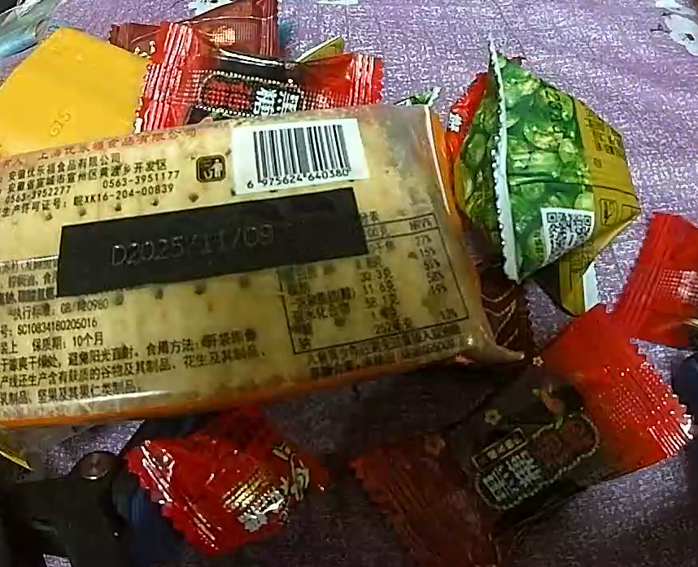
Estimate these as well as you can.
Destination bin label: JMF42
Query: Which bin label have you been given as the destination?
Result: Bin label JMF42.
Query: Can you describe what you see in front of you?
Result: Several packaged snacks are lying on a purple fabric surface. A clear pack of crackers with a barcode and printed Chinese text lies across the left and middle, with a green packet and several shiny red wrappers around it. There is also a plain yellow item in the upper left and something dark in the lower left corner.
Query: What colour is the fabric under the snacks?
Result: The fabric is purple.
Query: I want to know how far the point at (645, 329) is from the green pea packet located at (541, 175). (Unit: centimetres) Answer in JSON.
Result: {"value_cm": 5.1}
